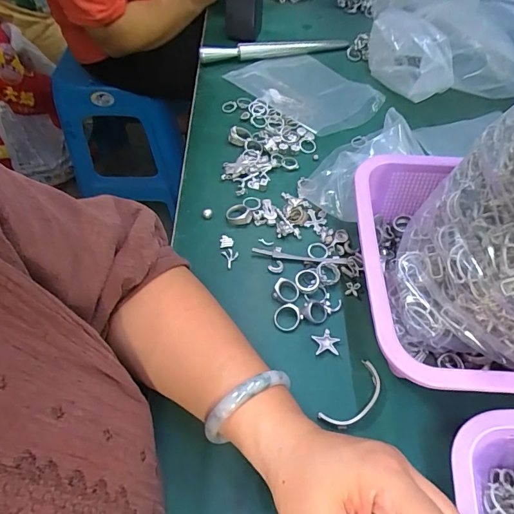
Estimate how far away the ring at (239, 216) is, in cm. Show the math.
Edge pixels: (225, 215), (252, 215)
Actual span ≈ 3.0 cm
Apparent span = 252 − 225 = 27 px
Focal length ≈ 400 px
Depth = focal length × actual span / apparent span = 400 × 3.0 / 27 = 44.4 cm
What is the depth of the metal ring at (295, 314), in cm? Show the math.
Edge pixels: (287, 303), (287, 332)
Actual span ≈ 2.7 cm
Apparent span = 332 − 303 = 29 px
Depth = focal length × actual span / apparent span = 400 × 2.7 / 29 = 37.2 cm
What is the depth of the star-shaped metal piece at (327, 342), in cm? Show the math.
Edge pixels: (312, 339), (340, 340)
Actual span ≈ 2.5 cm
Apparent span = √((340 − 312)² + (340 − 339)²) = 28 px
Depth = focal length × actual span / apparent span = 400 × 2.5 / 28 = 35.7 cm
